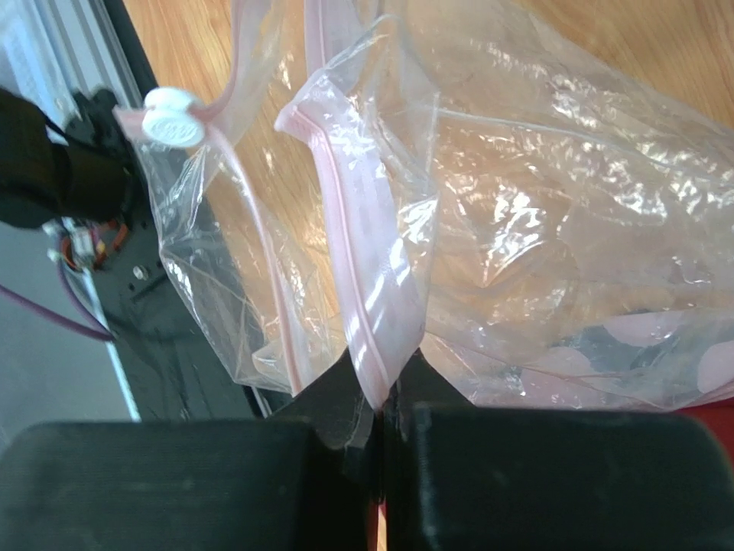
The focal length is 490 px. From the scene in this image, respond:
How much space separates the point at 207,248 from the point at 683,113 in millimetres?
346

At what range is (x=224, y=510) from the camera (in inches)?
1.21

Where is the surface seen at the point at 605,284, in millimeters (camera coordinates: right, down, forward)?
(118, 4, 240)

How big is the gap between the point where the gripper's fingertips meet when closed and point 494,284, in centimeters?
11.2

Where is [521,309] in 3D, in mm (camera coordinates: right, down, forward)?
(77, 17, 243)

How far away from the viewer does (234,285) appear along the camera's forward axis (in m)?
0.402

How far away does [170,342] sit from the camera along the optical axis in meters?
0.432

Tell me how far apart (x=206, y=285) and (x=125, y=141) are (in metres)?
0.165

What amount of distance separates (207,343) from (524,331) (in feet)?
0.898

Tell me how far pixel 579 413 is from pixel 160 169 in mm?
462

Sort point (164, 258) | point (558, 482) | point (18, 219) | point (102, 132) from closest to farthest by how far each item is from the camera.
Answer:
1. point (558, 482)
2. point (18, 219)
3. point (164, 258)
4. point (102, 132)

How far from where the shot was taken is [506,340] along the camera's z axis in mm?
240

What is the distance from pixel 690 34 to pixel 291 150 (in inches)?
10.42

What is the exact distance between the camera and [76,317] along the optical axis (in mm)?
489

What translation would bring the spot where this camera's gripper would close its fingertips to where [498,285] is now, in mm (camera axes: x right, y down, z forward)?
(61, -12, 94)

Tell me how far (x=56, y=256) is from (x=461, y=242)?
0.432 m

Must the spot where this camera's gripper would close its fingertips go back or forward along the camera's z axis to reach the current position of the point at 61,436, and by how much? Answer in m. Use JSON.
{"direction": "back", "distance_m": 0.115}

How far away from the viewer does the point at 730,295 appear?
22.5 cm

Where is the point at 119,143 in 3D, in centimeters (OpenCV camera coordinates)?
(-22.6, -12.1, 45.5)

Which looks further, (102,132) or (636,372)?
(102,132)

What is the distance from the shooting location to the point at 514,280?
24.3 centimetres

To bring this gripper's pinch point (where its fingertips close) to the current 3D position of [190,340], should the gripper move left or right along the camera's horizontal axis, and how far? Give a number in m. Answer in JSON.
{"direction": "left", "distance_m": 0.153}

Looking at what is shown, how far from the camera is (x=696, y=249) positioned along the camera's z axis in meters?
0.228

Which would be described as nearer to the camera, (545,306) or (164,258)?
(545,306)

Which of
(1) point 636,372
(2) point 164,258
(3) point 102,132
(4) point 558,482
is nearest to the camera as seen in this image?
(4) point 558,482

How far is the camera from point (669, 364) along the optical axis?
0.229 m

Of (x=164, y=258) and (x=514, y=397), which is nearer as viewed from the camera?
(x=514, y=397)
